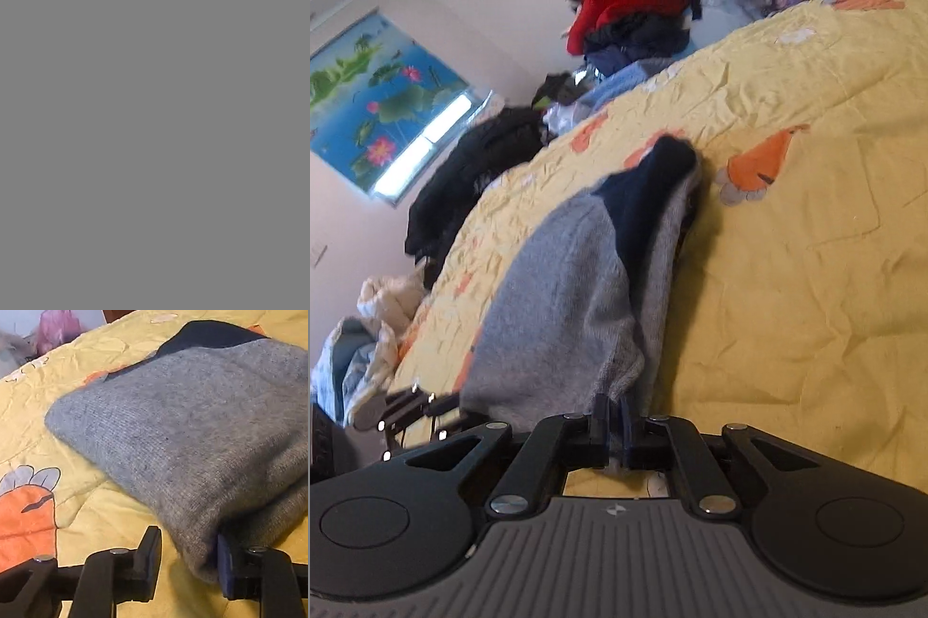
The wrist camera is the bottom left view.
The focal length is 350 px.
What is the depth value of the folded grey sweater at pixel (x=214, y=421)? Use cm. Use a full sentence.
The depth of the folded grey sweater at pixel (x=214, y=421) is 18.8 centimetres.
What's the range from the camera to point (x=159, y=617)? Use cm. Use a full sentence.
The estimated depth of point (x=159, y=617) from the camera is 15.2 centimetres.
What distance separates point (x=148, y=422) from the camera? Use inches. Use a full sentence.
The estimated depth of point (x=148, y=422) from the camera is 8.2 inches.
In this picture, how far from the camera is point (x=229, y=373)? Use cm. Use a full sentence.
Point (x=229, y=373) appears at a camera distance of 23.4 centimetres.
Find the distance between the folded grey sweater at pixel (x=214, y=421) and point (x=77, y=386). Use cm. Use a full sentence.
Measured point to point, the folded grey sweater at pixel (x=214, y=421) and point (x=77, y=386) are 34.1 centimetres apart.
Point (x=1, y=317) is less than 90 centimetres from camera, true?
Nope
